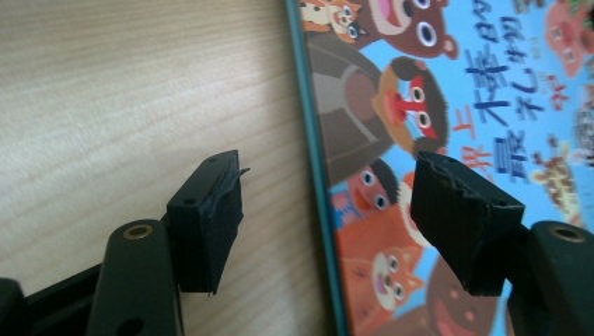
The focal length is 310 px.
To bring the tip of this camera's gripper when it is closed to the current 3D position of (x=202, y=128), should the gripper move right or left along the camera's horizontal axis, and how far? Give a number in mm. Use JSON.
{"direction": "left", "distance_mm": 43}

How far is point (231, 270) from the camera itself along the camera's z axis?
0.103 m

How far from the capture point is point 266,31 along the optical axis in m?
0.124

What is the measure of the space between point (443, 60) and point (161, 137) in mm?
133

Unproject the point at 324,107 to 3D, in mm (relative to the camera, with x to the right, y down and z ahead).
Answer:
(9, -20, 101)

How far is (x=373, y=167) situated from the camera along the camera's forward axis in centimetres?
10.8

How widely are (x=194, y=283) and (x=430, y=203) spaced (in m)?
0.066

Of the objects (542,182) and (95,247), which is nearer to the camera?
(95,247)

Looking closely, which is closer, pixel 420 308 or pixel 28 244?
pixel 28 244

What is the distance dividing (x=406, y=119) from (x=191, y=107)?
0.275 ft

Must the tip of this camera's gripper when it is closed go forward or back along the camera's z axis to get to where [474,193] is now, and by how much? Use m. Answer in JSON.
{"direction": "back", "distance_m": 0.042}

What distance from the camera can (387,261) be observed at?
10.4 centimetres

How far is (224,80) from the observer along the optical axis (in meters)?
0.112

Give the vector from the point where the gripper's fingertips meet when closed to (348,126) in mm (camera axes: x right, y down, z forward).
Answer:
(8, -16, -7)

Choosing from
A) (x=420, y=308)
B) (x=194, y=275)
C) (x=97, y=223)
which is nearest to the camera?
(x=194, y=275)

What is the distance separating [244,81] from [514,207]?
0.307 ft

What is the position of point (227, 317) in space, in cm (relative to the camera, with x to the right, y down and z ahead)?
(-2.3, 4.9, 9.9)

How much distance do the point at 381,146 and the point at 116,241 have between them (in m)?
0.088

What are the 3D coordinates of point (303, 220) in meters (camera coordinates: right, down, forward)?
(0.002, 0.020, 0.118)

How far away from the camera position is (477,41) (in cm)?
16.6

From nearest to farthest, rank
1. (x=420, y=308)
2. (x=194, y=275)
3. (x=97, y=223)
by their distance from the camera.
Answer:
(x=194, y=275) < (x=97, y=223) < (x=420, y=308)

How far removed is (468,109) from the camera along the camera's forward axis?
153mm

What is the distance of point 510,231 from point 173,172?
0.309 feet

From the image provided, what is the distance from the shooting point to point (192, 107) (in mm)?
106

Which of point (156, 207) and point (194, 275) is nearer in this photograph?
point (194, 275)

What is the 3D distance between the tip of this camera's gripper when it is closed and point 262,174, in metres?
0.023

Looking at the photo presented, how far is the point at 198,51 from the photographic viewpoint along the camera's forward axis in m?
0.110
